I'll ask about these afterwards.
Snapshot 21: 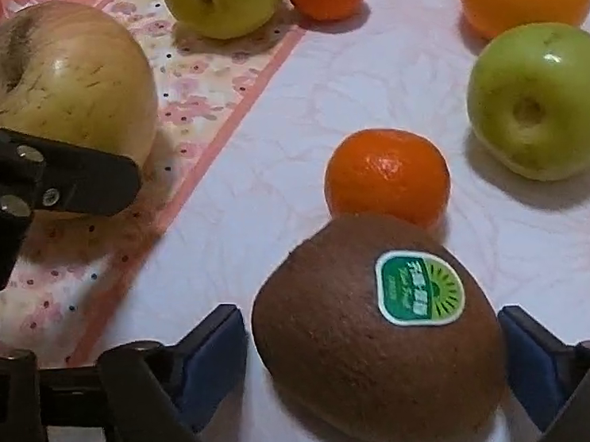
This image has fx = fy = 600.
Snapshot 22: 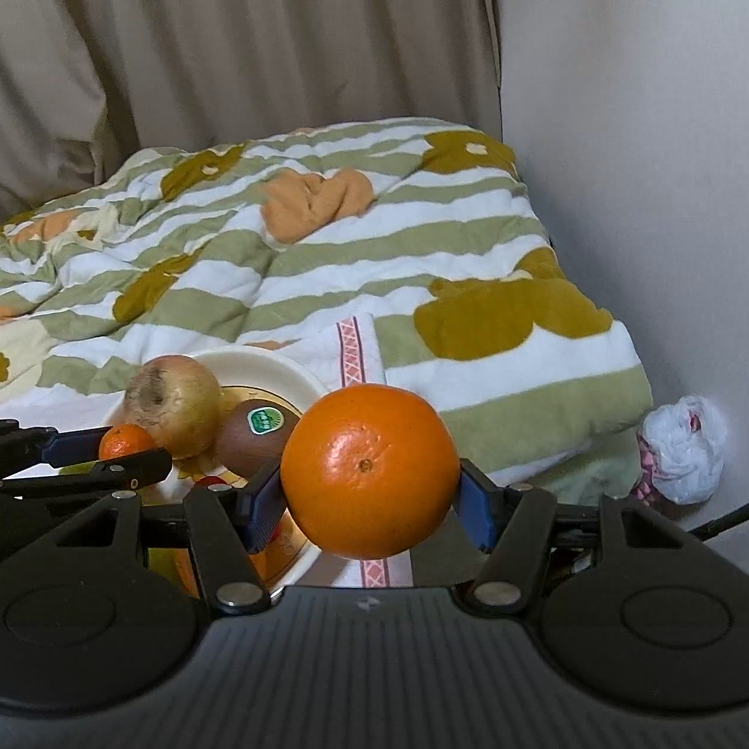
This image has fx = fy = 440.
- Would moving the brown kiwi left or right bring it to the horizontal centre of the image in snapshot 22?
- Right
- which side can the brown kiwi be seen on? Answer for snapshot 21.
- Right
